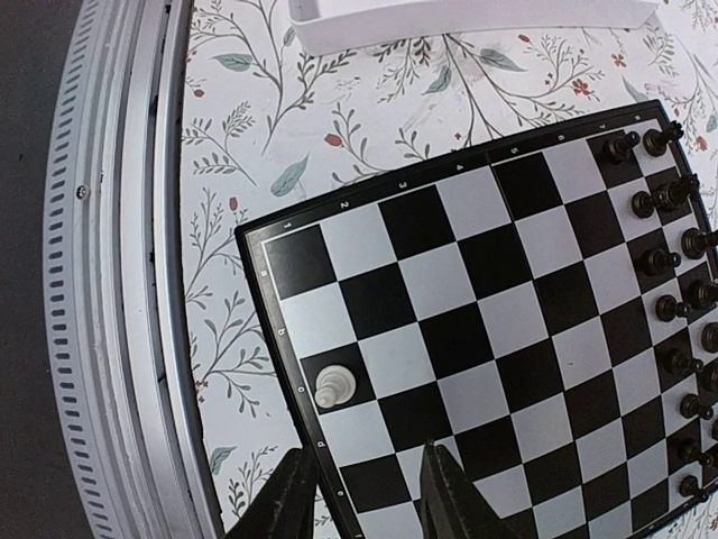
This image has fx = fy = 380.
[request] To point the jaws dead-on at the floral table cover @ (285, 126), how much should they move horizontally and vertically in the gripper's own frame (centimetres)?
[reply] left by 4.6 centimeters and up by 7.1 centimeters
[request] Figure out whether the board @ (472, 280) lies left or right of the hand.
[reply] right
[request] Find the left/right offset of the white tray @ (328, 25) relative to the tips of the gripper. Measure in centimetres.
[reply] left by 2.0 centimeters
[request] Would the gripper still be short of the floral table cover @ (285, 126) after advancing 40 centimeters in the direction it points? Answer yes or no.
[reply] no
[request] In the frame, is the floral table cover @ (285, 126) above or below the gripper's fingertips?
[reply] above
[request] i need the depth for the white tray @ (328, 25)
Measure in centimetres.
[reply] approximately 19.5 centimeters
